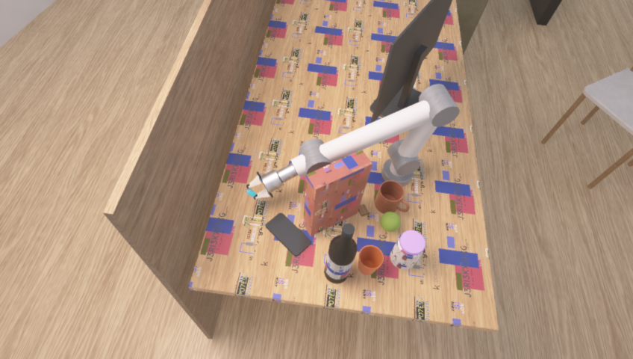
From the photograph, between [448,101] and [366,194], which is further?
[366,194]

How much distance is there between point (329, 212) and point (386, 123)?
1.031ft

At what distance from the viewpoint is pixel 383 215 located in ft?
4.180

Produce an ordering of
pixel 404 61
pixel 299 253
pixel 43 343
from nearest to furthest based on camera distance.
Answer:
pixel 299 253, pixel 404 61, pixel 43 343

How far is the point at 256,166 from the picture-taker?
1.406 metres

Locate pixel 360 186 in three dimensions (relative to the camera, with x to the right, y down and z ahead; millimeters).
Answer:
(129, 21, 1161)

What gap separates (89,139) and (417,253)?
6.858 ft

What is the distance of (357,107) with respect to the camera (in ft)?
5.229

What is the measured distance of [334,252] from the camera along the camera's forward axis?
1.033 m

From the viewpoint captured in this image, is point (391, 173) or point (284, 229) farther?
point (391, 173)

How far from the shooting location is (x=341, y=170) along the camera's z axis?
106.2cm

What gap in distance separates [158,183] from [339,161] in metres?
0.469

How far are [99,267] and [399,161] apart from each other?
61.21 inches

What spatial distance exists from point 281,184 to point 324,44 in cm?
86.9

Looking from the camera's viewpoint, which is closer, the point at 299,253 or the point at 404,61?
the point at 299,253

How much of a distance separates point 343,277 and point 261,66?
99.4 cm

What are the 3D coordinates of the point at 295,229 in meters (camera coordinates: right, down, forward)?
(-0.069, 0.163, 1.270)

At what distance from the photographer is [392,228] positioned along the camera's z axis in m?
1.254

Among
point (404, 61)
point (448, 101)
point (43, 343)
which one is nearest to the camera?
point (448, 101)

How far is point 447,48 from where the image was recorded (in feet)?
6.020

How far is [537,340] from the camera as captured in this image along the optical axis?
185.3cm

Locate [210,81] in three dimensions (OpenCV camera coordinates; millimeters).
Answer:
(-341, -312, 1254)

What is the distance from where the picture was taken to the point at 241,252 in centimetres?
122.6
